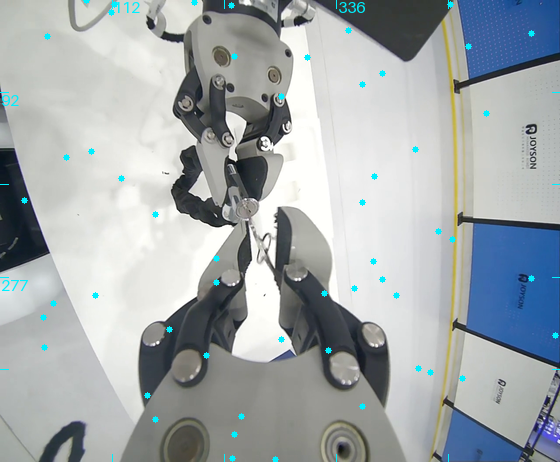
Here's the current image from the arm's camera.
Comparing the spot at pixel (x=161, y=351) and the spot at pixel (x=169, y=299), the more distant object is the spot at pixel (x=169, y=299).
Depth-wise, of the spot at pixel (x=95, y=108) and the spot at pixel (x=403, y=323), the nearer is the spot at pixel (x=95, y=108).
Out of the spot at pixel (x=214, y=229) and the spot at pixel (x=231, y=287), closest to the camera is the spot at pixel (x=231, y=287).
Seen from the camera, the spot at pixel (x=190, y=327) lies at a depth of 6.6 centimeters.
